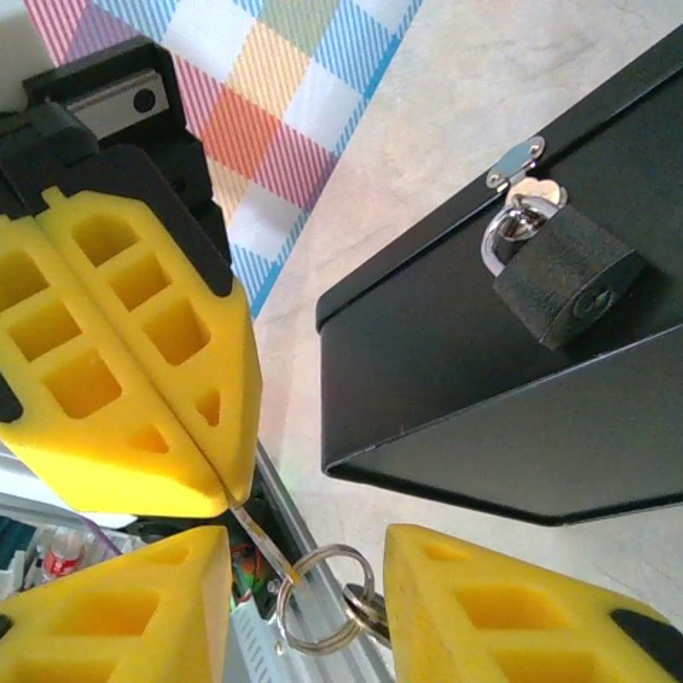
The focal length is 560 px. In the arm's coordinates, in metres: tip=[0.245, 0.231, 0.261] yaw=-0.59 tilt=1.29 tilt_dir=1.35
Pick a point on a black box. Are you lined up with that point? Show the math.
Black box: pixel (446, 372)
Spot straight below the gripper: (574, 616)
Error right in the image ≈ -0.019 m
Error up in the image ≈ 0.079 m
Image right, in the arm's axes = (cos(yaw), sin(yaw)) = (cos(-0.59), sin(-0.59)) = (0.831, -0.556)
Image up, in the arm's axes = (-sin(yaw), cos(yaw)) = (0.556, 0.831)
Move = error right * image right + error up * image up = -0.019 * (0.831, -0.556) + 0.079 * (0.556, 0.831) = (0.028, 0.076) m
Target = tip + move = (0.245, 0.231) + (0.028, 0.076) = (0.273, 0.307) m
Distance to move = sqrt(0.028^2 + 0.076^2) = 0.081 m
Lined up (within 0.02 m)? 0.081 >= 0.02, so no
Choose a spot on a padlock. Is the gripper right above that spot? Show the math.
Padlock: pixel (558, 278)
Spot straight below the gripper: (574, 616)
Error right in the image ≈ 0.032 m (measured in the arm's xy plane; from this camera angle, the point appears left of the landing spot)
Error up in the image ≈ 0.074 m
Image right, in the arm's axes = (cos(yaw), sin(yaw)) = (cos(-0.59), sin(-0.59)) = (0.831, -0.556)
Image up, in the arm's axes = (-sin(yaw), cos(yaw)) = (0.556, 0.831)
Move = error right * image right + error up * image up = 0.032 * (0.831, -0.556) + 0.074 * (0.556, 0.831) = (0.068, 0.044) m
Target = tip + move = (0.245, 0.231) + (0.068, 0.044) = (0.313, 0.275) m
Distance to move = sqrt(0.068^2 + 0.044^2) = 0.081 m
Lined up (within 0.02 m)? 0.081 >= 0.02, so no
